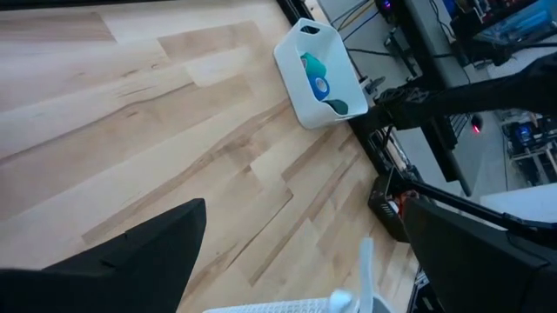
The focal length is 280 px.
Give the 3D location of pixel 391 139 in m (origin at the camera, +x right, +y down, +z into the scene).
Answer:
(0.290, -0.052, 0.739)

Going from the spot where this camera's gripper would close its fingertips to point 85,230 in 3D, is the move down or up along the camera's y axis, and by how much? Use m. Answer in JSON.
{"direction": "down", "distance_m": 0.048}

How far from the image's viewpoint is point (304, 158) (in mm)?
507

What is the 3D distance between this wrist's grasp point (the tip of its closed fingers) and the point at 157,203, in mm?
252

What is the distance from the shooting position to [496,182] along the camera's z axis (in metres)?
4.531

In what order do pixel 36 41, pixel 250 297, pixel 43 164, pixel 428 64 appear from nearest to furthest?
pixel 43 164 < pixel 36 41 < pixel 250 297 < pixel 428 64

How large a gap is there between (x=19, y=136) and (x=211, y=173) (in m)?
0.191

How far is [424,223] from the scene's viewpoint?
93mm

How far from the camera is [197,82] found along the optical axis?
401 millimetres

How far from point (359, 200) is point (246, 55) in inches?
14.12

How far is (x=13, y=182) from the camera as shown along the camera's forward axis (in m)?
0.238

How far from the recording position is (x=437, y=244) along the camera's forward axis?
8.7cm

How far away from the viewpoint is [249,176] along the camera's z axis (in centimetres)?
41.2

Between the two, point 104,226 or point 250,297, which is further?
point 250,297

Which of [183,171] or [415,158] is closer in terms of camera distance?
[183,171]

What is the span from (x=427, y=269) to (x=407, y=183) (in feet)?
1.986

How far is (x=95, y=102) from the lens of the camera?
0.300 meters

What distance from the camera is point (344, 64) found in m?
0.590

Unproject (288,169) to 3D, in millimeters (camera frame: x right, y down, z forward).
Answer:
(13, 18, 472)

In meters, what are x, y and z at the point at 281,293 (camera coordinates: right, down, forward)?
(0.001, 0.185, 0.386)

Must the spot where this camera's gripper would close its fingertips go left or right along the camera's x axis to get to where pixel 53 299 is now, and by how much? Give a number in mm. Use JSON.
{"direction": "left", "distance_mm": 46}

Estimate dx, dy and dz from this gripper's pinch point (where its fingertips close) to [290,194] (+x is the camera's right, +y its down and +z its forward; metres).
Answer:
(0.005, 0.038, 0.348)

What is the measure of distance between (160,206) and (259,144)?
0.183 meters

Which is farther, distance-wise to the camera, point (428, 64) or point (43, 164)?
point (428, 64)

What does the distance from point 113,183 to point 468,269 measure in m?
0.309

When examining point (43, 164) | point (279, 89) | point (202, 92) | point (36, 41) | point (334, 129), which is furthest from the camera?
point (334, 129)

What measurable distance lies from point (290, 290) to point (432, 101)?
409 millimetres
